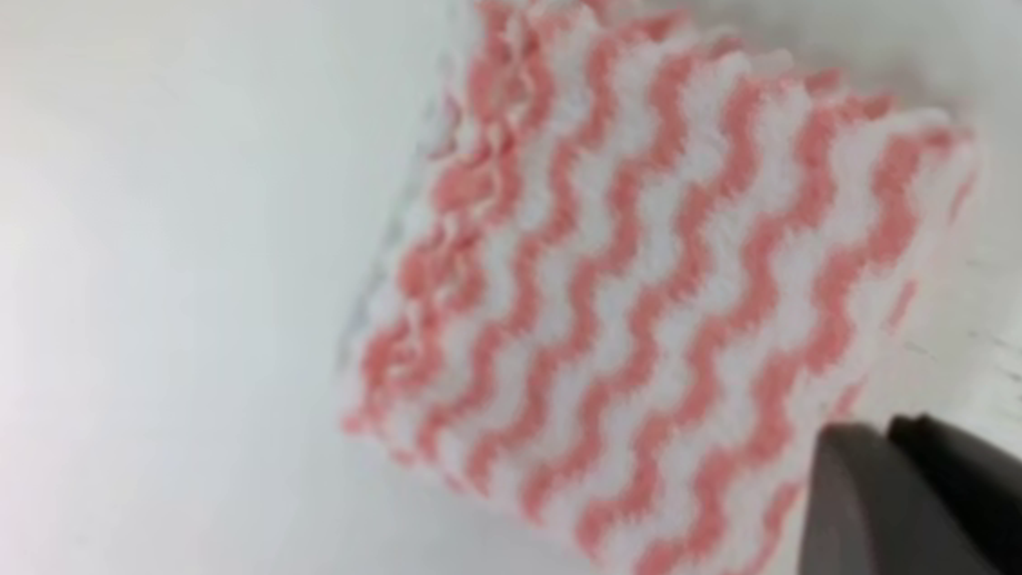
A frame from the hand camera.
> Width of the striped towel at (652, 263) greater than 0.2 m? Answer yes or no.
no
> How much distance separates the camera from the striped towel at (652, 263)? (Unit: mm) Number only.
231
